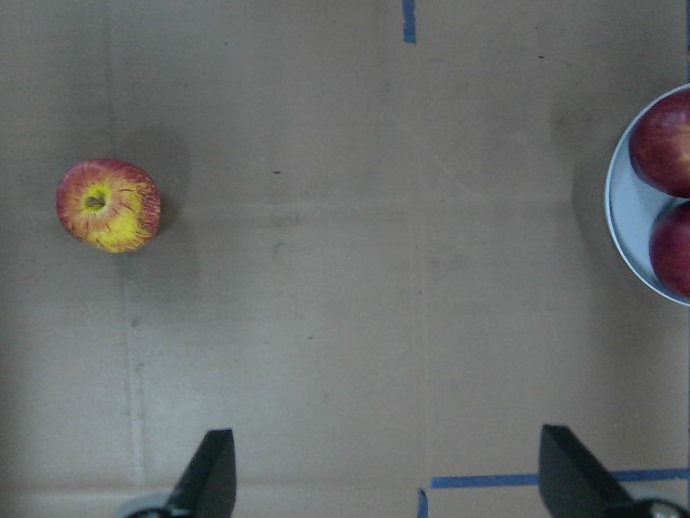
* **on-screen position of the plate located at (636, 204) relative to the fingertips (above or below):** above
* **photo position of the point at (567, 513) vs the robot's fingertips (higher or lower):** lower
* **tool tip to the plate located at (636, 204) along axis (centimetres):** 25.8
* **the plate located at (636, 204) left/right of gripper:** right
